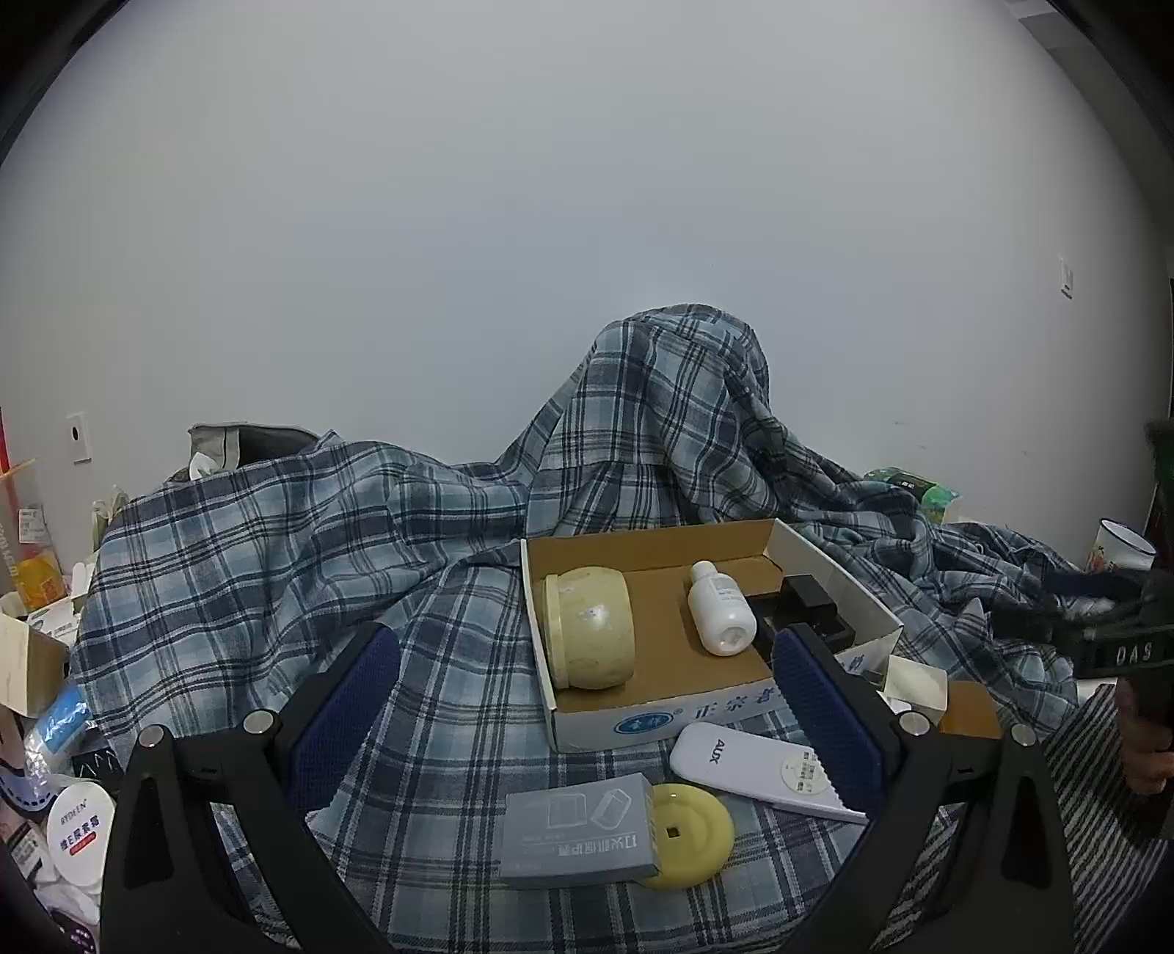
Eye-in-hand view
Query: What's the distance from my viewpoint to the white bottle?
Result: 0.281m
Query: Checking: how far is the white remote at pixel 715,756 from the white bottle at pixel 723,617?
Result: 0.103m
Query: I'm trying to figure out if the white remote or the grey carton is closer to the camera. Which?
Result: The grey carton
Query: From this photo, how wide is the white bottle?
Result: 0.037m
